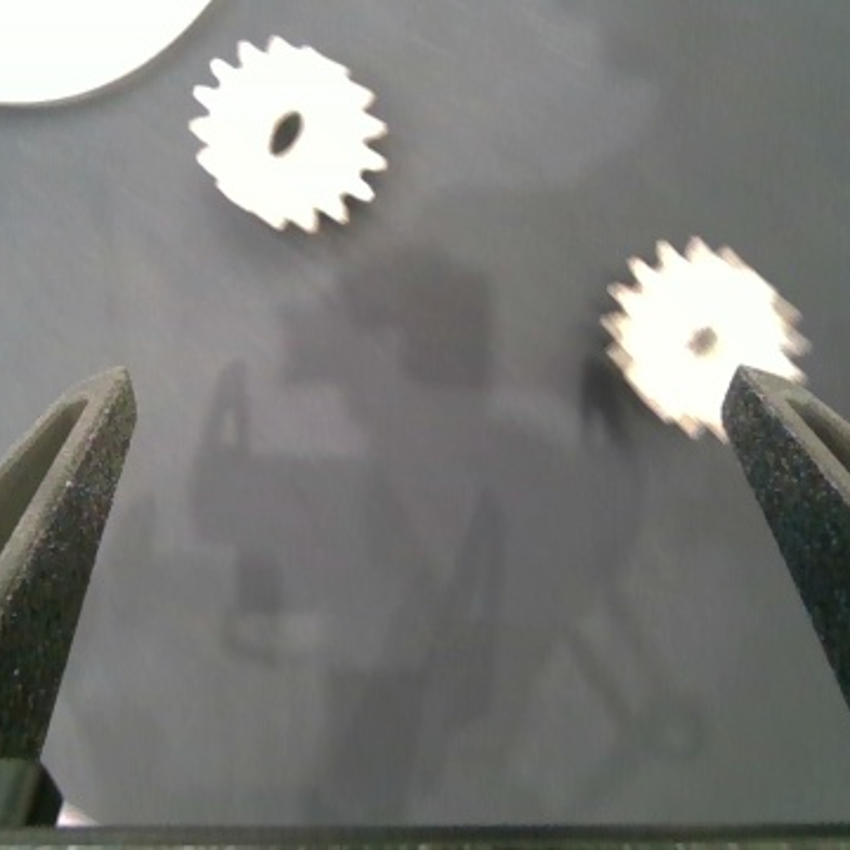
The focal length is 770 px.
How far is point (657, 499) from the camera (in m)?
0.229
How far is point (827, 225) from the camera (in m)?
0.213
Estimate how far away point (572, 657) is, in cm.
23.9
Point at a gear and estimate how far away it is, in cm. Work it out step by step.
Location: (289, 128)
Opposite edges: (244, 208), (331, 63)
Size in the image = √((331 - 244)² + (208 - 63)²) = 169 px
Real size ≈ 4.2 cm
Distance = focal length × real size / size in the image = 770 × 4.2 / 169 = 19.1 cm
